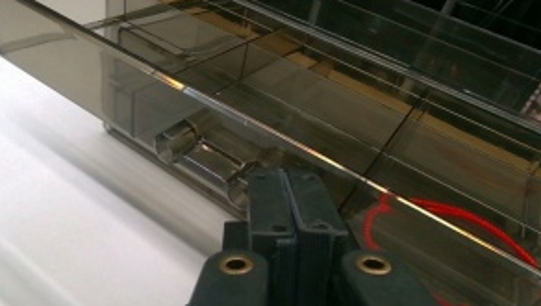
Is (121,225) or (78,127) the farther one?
(78,127)

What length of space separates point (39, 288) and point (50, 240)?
25 mm

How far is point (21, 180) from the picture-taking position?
0.19 meters

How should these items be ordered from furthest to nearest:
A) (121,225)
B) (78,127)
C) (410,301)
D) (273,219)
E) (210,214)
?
(78,127)
(210,214)
(121,225)
(273,219)
(410,301)

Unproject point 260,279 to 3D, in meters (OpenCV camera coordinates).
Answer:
(-0.002, 0.021, 0.065)

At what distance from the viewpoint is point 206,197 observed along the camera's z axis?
21.9 centimetres

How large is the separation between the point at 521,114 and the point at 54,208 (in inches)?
9.91

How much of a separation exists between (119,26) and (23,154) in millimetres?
87

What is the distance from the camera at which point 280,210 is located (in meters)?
0.09

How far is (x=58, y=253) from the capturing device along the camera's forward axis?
0.17 metres

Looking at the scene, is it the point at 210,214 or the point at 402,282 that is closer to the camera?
the point at 402,282

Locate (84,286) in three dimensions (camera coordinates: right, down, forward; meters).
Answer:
(-0.077, 0.055, 0.159)

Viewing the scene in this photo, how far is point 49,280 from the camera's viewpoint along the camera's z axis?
0.16 metres

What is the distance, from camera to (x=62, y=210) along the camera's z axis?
0.613 feet

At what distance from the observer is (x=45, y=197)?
190mm

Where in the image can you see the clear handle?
(202, 154)

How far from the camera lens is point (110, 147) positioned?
23.3cm

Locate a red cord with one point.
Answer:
[471,219]

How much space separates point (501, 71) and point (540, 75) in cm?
1.8
